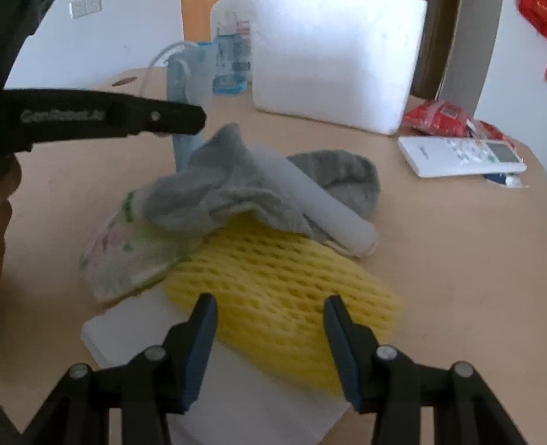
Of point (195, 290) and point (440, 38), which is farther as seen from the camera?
point (440, 38)

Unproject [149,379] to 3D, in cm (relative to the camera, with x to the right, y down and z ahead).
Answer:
(-3.4, 4.3, 6.1)

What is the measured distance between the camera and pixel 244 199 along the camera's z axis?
0.14 meters

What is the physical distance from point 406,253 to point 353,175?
6.6 cm

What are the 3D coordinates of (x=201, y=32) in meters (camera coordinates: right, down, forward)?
(-0.463, -1.235, 1.418)

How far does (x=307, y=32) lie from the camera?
0.22m

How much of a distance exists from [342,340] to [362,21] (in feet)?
0.86

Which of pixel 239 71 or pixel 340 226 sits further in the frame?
pixel 239 71

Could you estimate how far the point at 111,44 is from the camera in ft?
3.22

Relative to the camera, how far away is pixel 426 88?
2.27 m

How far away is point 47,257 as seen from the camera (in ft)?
0.50

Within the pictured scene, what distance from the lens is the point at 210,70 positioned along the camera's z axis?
14.4 cm

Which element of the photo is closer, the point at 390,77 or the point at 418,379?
the point at 418,379

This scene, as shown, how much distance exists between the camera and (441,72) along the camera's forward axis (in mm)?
2031

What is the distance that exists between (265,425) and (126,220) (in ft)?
0.40

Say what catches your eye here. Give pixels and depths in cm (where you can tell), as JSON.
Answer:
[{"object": "sheet", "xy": [251, 426], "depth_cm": 8.6}, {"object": "foam net", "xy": [282, 284]}]

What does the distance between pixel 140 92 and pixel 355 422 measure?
0.50 meters

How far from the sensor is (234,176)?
14.2 cm
